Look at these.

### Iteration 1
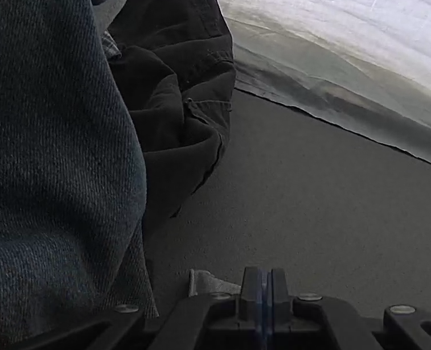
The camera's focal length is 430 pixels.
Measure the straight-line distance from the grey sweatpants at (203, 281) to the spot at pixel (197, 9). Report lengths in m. about 0.26 m

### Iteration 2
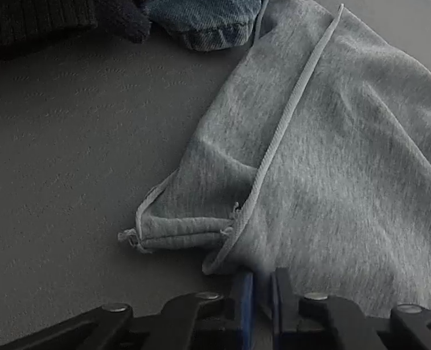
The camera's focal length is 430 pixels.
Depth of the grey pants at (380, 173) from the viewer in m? about 0.21 m
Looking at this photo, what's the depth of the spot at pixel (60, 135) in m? about 0.18 m
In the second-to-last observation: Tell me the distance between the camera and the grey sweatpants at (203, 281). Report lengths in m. about 0.23 m
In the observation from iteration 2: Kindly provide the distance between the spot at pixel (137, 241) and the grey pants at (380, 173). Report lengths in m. about 0.13 m
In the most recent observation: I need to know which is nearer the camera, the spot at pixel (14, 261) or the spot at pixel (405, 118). the spot at pixel (14, 261)
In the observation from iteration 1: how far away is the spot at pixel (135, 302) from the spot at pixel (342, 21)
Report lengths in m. about 0.33 m
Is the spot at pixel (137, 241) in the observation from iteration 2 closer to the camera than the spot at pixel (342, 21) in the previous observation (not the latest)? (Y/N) Y
